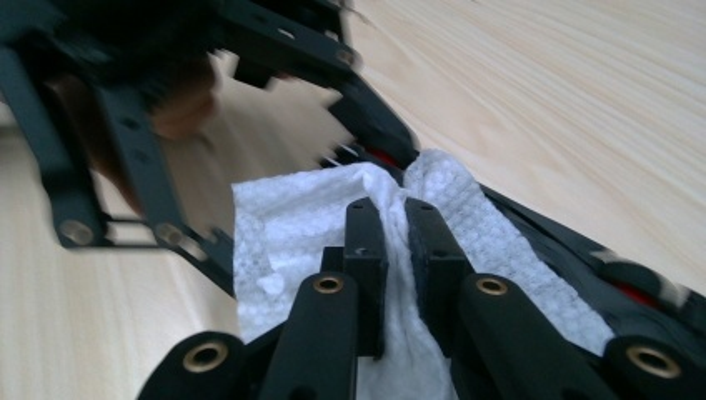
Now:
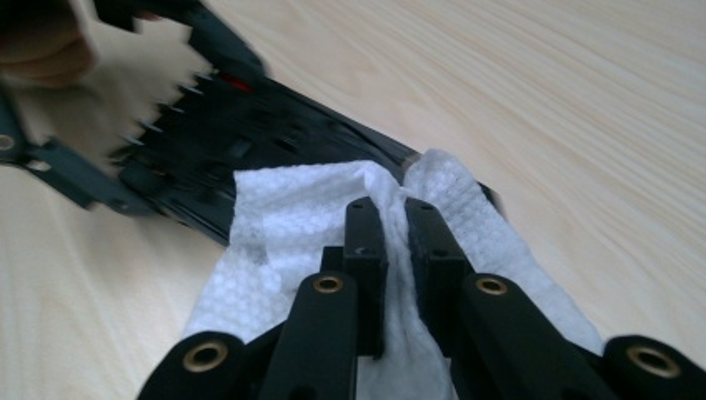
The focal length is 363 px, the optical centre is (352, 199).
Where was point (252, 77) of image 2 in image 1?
[400, 151]
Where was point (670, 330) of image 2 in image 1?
out of view
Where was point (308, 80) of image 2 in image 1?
[428, 134]
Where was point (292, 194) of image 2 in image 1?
moved
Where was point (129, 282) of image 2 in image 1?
hidden
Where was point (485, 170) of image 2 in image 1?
[650, 256]
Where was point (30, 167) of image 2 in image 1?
[185, 252]
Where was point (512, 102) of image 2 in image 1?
[668, 171]
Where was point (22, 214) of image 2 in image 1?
[148, 271]
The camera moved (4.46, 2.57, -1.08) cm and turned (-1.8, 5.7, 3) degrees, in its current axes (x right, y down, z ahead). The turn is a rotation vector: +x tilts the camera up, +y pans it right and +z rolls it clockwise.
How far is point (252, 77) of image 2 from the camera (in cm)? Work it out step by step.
In image 1: (400, 151)
Lens distortion: small
Without the rotation = (400, 151) rotated by (1.8, -5.7, -3) degrees = (361, 138)
Disparity in x = 361 − 252 = 109 px
Pixels from centre = 361 − 352 = 9 px
Depth = (focal length × move right − pixels from centre × move ahead) / disparity = (363 × 4.46 − 9 × (-1.08)) / 109 = (1618.98 − (-9.72)) / 109 = 1628.7 / 109 = 14.9 cm
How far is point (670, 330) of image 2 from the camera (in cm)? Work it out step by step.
In image 1: out of view, so can't triangulate
Depth by eye ≈ 12.5 cm
